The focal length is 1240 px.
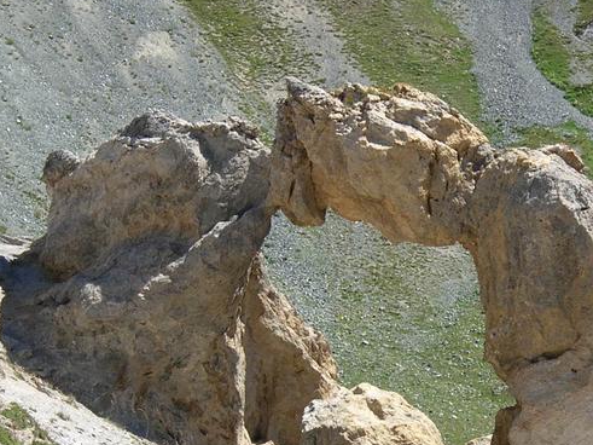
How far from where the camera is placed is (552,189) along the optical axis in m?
29.2

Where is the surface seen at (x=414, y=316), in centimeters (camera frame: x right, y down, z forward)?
(655, 518, 6875)

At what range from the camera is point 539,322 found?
29.0 metres

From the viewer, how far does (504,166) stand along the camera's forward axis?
1221 inches

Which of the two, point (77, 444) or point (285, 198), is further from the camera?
point (285, 198)

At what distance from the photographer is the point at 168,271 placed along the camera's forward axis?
115 feet

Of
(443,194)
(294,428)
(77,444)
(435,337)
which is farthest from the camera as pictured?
(435,337)

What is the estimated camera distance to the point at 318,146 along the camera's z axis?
112 feet

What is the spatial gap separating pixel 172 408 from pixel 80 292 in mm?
4112

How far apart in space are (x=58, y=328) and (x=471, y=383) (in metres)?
31.1

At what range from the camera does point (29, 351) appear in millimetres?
33575

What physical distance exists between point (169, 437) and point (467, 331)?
35124mm

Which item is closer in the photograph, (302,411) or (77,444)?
(77,444)

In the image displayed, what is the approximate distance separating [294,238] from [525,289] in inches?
1839

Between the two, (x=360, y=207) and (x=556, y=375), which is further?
(x=360, y=207)

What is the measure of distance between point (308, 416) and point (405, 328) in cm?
3339

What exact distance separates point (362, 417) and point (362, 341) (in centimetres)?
3088

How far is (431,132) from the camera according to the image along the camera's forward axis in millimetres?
33537

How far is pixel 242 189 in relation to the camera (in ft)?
120

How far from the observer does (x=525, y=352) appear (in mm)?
29377

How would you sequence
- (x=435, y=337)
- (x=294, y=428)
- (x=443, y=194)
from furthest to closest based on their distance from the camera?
(x=435, y=337)
(x=294, y=428)
(x=443, y=194)

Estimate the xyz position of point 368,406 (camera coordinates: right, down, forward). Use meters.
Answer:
(2.00, 5.11, 34.32)

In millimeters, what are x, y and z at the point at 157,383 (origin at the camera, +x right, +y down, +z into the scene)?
(-3886, 4533, 35260)
